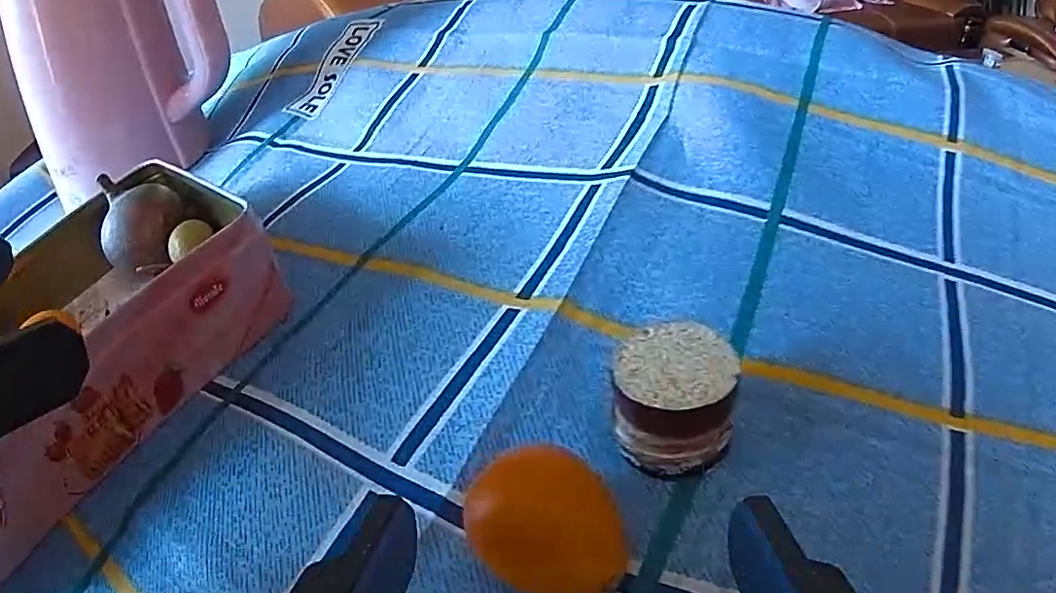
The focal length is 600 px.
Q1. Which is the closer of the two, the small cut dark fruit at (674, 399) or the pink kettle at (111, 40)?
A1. small cut dark fruit

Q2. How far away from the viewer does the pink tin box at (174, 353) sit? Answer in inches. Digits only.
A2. 7.1

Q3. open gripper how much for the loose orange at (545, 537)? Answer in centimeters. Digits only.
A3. 4.0

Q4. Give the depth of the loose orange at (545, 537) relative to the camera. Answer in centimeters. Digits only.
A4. 12.3

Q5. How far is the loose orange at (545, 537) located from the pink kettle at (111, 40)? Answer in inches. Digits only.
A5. 16.2

